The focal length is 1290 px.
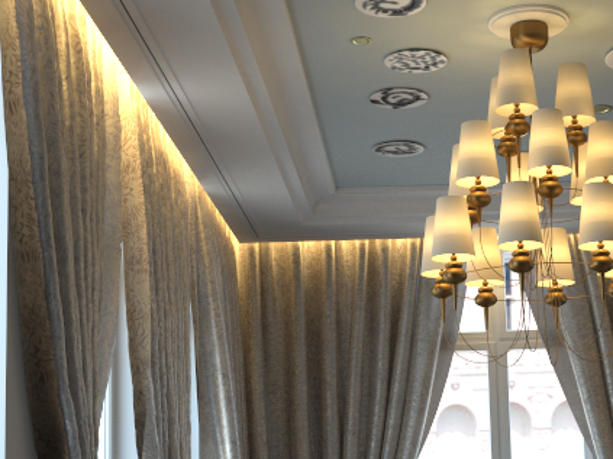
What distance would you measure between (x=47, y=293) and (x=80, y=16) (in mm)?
1945

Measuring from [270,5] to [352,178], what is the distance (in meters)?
4.00

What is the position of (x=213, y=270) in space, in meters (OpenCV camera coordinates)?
(-0.78, 0.35, 11.05)

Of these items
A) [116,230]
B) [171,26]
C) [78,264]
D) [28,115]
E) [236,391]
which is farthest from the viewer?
[236,391]

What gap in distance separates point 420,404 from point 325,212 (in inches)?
80.9

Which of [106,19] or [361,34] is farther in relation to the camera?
[361,34]

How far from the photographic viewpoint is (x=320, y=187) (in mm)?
11626

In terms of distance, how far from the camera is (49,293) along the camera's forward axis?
6486 millimetres

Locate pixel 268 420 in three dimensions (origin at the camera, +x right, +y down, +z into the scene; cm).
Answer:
(-37, 188, 1264)

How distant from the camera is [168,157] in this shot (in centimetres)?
984

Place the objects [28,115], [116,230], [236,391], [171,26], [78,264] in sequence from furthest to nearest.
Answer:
[236,391]
[116,230]
[171,26]
[78,264]
[28,115]

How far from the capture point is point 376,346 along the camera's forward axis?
12.5m

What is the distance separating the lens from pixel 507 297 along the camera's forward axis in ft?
63.7

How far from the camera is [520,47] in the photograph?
792 cm

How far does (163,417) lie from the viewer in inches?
353

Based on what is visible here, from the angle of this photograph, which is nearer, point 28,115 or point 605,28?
point 28,115

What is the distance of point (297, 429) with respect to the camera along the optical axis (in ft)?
40.4

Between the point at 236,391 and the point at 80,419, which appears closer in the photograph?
the point at 80,419

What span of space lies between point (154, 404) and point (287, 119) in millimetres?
2361

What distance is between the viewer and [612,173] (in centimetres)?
741

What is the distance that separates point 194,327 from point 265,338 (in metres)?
1.93

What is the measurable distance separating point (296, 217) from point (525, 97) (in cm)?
460

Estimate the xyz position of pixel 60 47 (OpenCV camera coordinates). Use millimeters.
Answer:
(-1297, -960, 7188)
